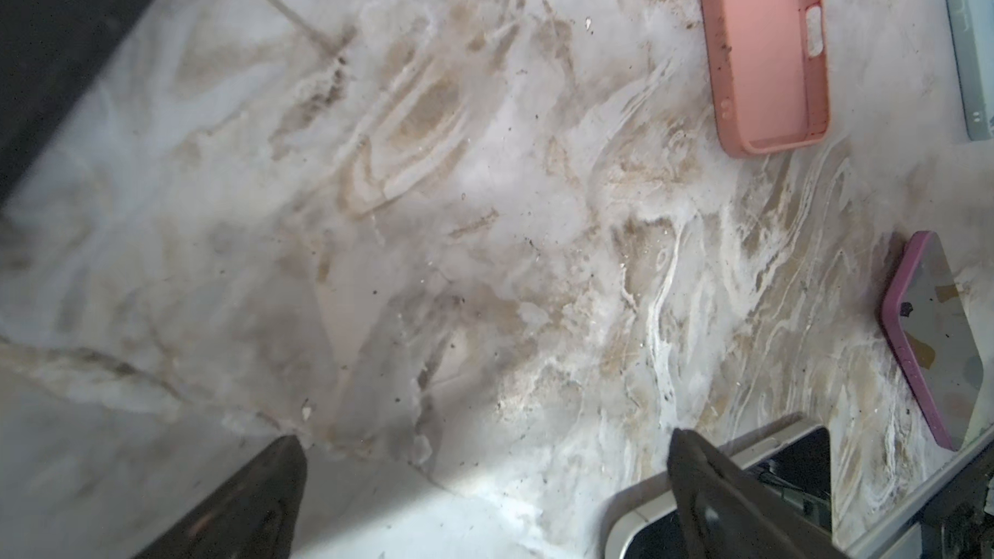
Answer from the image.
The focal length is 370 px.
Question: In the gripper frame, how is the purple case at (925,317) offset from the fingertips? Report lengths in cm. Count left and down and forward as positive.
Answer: (-27.3, 5.1, 12.1)

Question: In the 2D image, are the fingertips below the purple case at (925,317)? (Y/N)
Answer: Y

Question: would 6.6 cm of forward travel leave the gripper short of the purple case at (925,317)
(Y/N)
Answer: Y

